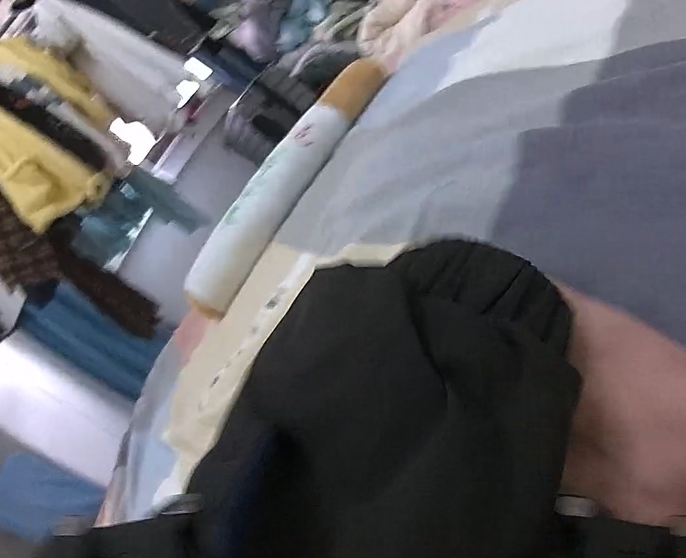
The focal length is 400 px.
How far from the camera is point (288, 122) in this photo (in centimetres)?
145.2

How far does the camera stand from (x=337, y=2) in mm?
1335

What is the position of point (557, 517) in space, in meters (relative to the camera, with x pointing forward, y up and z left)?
(0.065, -0.050, -0.045)

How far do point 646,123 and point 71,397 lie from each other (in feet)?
6.533

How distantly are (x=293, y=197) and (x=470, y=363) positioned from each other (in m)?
0.457

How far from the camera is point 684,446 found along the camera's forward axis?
63mm

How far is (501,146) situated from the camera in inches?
7.97

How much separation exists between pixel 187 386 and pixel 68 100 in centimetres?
96.4

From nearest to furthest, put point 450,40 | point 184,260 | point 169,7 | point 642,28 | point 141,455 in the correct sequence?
1. point 642,28
2. point 450,40
3. point 141,455
4. point 169,7
5. point 184,260

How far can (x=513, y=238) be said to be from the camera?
15.9cm

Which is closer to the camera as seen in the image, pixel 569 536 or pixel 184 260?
pixel 569 536

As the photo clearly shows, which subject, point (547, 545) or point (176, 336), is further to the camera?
point (176, 336)

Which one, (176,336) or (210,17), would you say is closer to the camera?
(176,336)

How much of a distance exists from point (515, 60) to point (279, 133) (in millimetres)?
1354

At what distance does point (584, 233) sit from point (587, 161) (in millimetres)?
41

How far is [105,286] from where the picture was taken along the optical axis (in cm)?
113.1

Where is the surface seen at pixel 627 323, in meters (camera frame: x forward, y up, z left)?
(0.096, -0.011, -0.084)

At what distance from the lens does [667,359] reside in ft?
0.261

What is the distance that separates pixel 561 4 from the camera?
242mm

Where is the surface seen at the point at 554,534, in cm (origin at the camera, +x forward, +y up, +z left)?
(6.1, -5.1, -4.3)

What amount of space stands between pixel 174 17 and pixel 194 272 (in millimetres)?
924

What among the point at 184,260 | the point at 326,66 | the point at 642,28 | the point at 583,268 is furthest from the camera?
the point at 184,260

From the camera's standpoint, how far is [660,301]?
90mm
